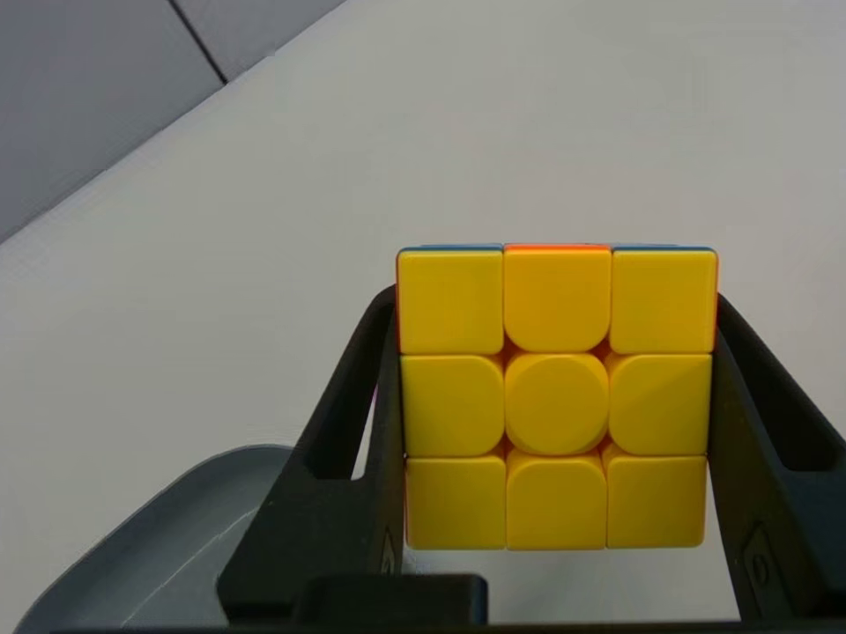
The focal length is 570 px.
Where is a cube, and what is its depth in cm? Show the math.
Position in the image: (451, 381)
Opposite edges: (452, 355), (452, 456)
Apparent size = 456 - 355 = 101 px
Real size ≈ 2.0 cm
Distance = focal length · real size / apparent size = 570 · 2.0 / 101 = 11.3 cm
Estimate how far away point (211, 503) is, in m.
0.214
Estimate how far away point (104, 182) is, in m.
0.313
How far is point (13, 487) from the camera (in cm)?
24.0
